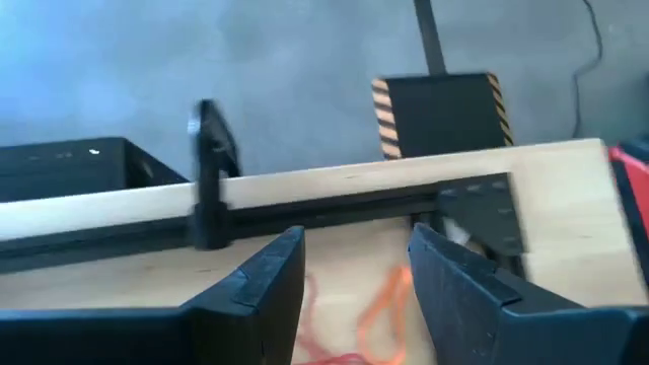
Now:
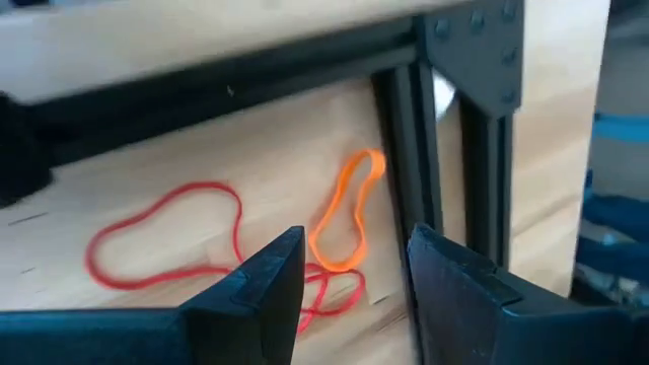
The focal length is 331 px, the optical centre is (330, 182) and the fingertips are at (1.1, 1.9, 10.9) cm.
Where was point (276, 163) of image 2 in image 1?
[341, 266]
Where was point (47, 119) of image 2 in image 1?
[236, 215]
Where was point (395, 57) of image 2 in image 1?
[420, 207]
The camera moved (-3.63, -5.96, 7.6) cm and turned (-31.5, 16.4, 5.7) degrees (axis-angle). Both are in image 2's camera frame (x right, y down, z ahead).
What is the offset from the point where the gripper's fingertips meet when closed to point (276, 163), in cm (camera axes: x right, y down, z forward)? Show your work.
Same point in image 1: (341, 266)
Lens distortion: small
Without the rotation = (341, 266) rotated by (31.5, -16.4, -5.7) degrees = (241, 81)
Disparity in y = 81 - 163 = -82 px
Pixels from centre = 81 - 182 = -101 px
Depth = (focal length * move down - pixels from centre * move ahead) / disparity = (331 * (-5.96) - (-101) * 7.6) / (-82) = (-1972.76 - (-767.6)) / (-82) = -1205.16 / (-82) = 14.7 cm
Right of the camera = (x - centre x) * depth / focal length = (276 - 330) * 14.7 / 331 = -2.4 cm
Down from the camera = (y - centre y) * depth / focal length = (163 - 182) * 14.7 / 331 = -0.8 cm
From the fingertips = (right, down, depth) - fingertips = (-2.4, -0.8, 14.7) - (1.1, 1.9, 10.9) = (-3.5, -2.7, 3.8) cm
Is that point where the fingertips would close? no
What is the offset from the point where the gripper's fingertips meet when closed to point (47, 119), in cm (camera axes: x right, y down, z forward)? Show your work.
Same point in image 1: (236, 215)
Lens distortion: small
Without the rotation = (236, 215) rotated by (31.5, -16.4, -5.7) degrees = (96, 29)
Disparity in y = 29 - 119 = -90 px
Pixels from centre = 29 - 182 = -153 px
Depth = (focal length * move down - pixels from centre * move ahead) / disparity = (331 * (-5.96) - (-153) * 7.6) / (-90) = (-1972.76 - (-1162.8)) / (-90) = -809.96 / (-90) = 9.0 cm
Right of the camera = (x - centre x) * depth / focal length = (47 - 330) * 9.0 / 331 = -7.7 cm
Down from the camera = (y - centre y) * depth / focal length = (119 - 182) * 9.0 / 331 = -1.7 cm
From the fingertips = (right, down, depth) - fingertips = (-7.7, -1.7, 9.0) - (1.1, 1.9, 10.9) = (-8.8, -3.6, -1.9) cm
Is that point where the fingertips would close? no
